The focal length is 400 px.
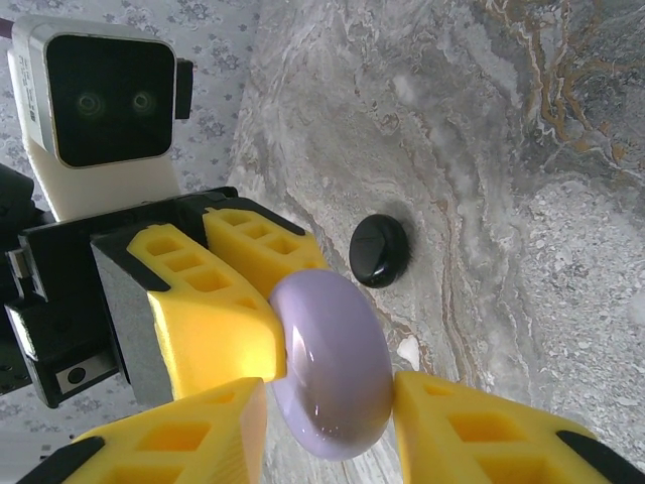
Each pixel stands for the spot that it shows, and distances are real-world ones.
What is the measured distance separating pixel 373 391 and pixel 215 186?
0.69 metres

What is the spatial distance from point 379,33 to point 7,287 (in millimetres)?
296

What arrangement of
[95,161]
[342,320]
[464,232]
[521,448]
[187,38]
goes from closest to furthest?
[521,448]
[342,320]
[95,161]
[464,232]
[187,38]

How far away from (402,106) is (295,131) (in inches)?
7.22

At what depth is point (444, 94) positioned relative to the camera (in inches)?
9.49

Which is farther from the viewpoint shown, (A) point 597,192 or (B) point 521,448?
(A) point 597,192

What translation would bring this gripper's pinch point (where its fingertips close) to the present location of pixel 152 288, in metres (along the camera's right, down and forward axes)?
(-0.047, -0.023, 0.012)

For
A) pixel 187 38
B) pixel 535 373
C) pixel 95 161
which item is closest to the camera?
pixel 95 161

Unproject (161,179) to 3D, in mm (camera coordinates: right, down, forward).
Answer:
(-70, -26, 169)

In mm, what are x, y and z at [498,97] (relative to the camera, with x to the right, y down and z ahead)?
(92, -76, 206)

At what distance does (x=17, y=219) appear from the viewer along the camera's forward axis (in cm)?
17.9

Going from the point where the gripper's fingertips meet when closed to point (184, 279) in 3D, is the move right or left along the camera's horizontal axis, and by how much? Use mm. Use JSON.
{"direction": "left", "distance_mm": 40}

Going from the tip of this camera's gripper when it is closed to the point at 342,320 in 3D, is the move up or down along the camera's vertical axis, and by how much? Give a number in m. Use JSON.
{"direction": "up", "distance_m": 0.017}

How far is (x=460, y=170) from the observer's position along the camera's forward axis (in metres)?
0.22

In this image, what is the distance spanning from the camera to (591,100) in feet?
0.54

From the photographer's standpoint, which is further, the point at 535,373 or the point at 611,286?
the point at 535,373

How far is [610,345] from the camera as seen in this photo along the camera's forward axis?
148mm

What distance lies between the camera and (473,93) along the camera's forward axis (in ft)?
0.73

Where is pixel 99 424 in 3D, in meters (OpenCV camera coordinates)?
(-0.434, 0.352, 0.751)

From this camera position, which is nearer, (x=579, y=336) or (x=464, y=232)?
(x=579, y=336)

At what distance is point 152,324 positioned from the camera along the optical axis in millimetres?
110

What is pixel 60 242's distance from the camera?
0.14 m

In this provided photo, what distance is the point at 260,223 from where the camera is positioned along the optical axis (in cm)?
14.5

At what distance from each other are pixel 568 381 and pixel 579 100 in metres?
0.12

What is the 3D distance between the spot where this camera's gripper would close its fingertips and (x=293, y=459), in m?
0.30

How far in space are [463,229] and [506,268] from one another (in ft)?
0.12

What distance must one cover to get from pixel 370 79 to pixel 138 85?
21.9cm
